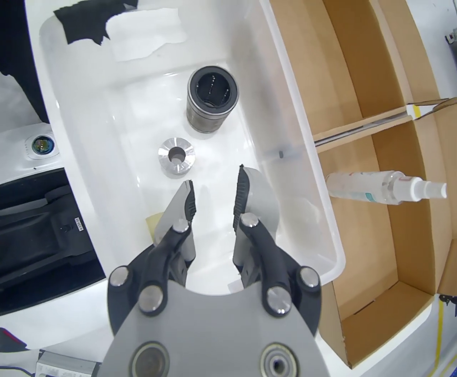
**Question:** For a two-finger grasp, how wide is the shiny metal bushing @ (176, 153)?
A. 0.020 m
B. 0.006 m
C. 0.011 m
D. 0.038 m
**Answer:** D. 0.038 m

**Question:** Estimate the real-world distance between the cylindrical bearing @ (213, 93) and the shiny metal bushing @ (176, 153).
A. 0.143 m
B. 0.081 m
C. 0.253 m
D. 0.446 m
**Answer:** B. 0.081 m

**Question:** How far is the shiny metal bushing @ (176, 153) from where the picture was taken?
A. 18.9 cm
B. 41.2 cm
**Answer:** A. 18.9 cm

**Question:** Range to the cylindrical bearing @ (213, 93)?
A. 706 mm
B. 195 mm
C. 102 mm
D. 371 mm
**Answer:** B. 195 mm

